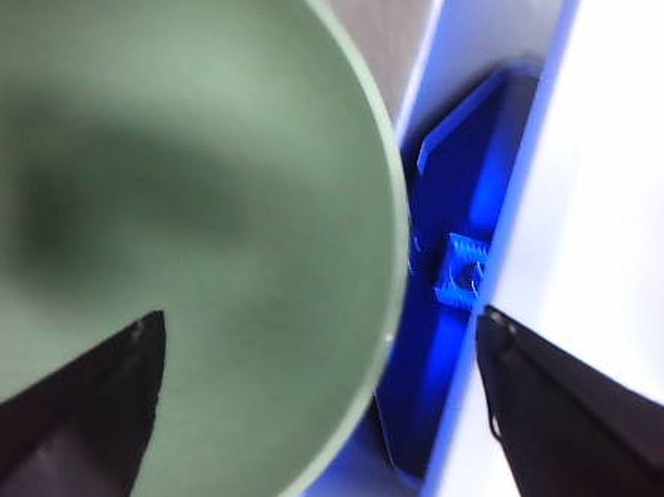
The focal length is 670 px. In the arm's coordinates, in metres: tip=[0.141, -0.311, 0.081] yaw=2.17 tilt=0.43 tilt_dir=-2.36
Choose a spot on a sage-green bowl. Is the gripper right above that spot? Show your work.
Sage-green bowl: pixel (107, 118)
Going straight down, the gripper lands at: (335, 309)
Error right in the image ≈ -0.071 m
Error up in the image ≈ 0.056 m
Image right, in the arm's axes = (cos(yaw), sin(yaw)) = (cos(2.17), sin(2.17)) = (-0.564, 0.826)
Image up, in the arm's axes = (-sin(yaw), cos(yaw)) = (-0.826, -0.564)
Move = error right × image right + error up × image up = -0.071 × (-0.564, 0.826) + 0.056 × (-0.826, -0.564) = (-0.006, -0.090) m
New position = tip + move = (0.141, -0.311) + (-0.006, -0.090) = (0.135, -0.401) m
Length of the move = √((-0.006)² + (-0.090)²) = 0.090 m
Lined up (within 0.02 m)? 0.090 ≥ 0.02, so no
